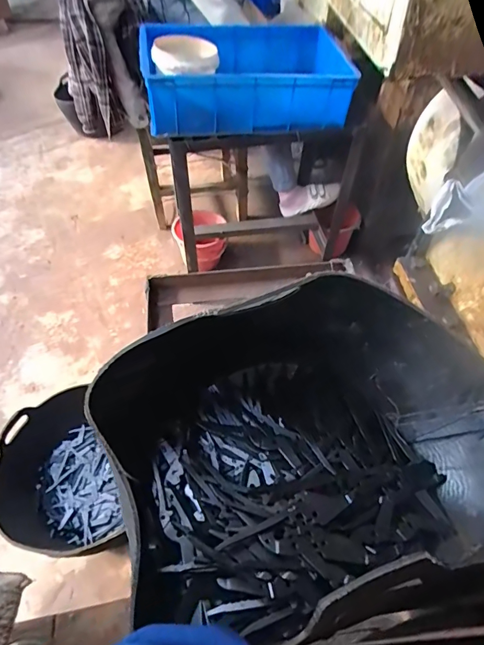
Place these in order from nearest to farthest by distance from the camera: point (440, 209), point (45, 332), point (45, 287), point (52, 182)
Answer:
point (440, 209), point (45, 332), point (45, 287), point (52, 182)

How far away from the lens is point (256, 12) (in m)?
1.83

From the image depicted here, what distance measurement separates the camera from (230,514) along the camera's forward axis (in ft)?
1.42

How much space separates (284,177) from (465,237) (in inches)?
43.22

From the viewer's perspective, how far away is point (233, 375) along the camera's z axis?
0.60 m

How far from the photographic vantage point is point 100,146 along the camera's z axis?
2.41 metres

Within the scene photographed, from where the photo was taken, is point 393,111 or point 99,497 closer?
point 99,497

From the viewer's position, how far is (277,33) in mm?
1158

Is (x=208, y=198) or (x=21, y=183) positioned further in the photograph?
(x=21, y=183)

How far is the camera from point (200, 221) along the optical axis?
167.9cm

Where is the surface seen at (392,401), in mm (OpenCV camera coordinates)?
(199, 104, 547)

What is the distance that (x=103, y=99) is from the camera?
1.31 metres

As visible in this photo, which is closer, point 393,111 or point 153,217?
point 393,111

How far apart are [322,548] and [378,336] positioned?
0.25 meters

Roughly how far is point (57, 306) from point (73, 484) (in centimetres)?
85.4

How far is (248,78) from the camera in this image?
3.131ft

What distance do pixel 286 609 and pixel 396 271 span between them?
19.76 inches

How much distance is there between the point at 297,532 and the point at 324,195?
143.0 centimetres

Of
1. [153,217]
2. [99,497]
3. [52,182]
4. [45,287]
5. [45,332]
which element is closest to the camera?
[99,497]

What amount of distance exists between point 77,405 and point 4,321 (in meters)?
0.71

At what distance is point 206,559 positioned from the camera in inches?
16.23

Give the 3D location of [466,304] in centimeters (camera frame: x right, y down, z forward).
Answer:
(31.1, -2.4, 57.5)

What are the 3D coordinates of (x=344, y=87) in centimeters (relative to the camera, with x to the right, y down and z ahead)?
(25.3, -58.4, 102.9)
